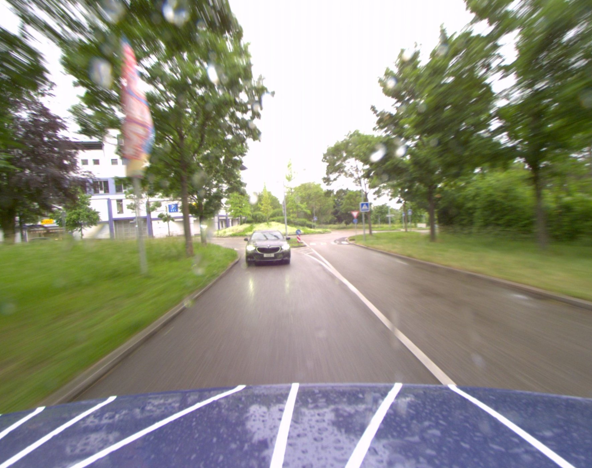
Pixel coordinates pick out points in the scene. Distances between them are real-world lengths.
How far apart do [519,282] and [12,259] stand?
14333 millimetres

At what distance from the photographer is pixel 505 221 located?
20122 mm

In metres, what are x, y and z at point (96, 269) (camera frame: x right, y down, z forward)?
(-5.38, 0.94, 8.24)

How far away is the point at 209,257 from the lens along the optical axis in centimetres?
1530

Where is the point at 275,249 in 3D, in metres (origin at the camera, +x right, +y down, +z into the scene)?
(-0.82, 0.63, 12.34)

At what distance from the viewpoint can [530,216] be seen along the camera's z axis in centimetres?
1868

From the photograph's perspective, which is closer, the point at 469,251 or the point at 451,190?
the point at 469,251

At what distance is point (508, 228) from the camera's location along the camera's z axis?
65.8 feet

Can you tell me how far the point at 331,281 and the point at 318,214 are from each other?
204ft

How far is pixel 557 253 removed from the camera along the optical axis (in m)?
10.1

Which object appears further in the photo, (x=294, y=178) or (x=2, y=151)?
(x=294, y=178)

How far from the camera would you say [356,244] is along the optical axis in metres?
24.7

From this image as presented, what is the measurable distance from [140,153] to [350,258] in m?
10.3

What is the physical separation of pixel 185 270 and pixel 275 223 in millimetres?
34928

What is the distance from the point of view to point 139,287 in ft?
25.4

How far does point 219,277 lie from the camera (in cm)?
972

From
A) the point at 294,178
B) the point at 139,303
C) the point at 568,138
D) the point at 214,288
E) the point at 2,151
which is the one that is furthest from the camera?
the point at 294,178

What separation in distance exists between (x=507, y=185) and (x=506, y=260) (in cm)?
1458

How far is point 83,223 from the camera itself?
5890cm

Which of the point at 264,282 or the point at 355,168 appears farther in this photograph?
the point at 355,168

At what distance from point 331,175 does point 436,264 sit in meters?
23.6

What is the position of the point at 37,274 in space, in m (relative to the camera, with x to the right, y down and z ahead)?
(-7.12, 1.11, 8.43)

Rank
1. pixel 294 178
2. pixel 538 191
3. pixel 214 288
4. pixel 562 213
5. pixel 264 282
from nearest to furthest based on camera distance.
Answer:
pixel 214 288
pixel 264 282
pixel 538 191
pixel 562 213
pixel 294 178
